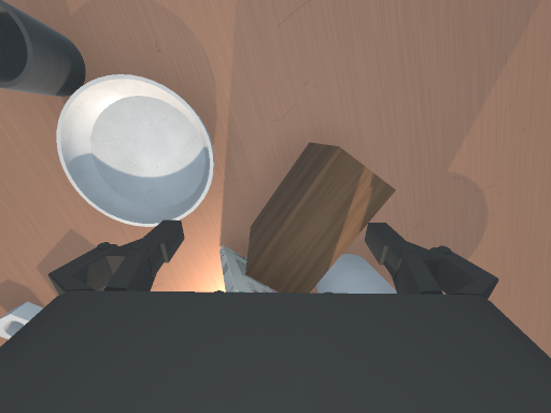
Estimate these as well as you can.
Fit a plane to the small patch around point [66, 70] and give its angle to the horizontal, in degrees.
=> 87 degrees
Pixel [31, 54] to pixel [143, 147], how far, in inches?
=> 3.0 inches
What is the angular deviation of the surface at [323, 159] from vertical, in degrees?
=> 1 degree
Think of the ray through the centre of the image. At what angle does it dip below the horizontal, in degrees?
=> 72 degrees
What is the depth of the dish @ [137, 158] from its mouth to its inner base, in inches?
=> 0.7 inches
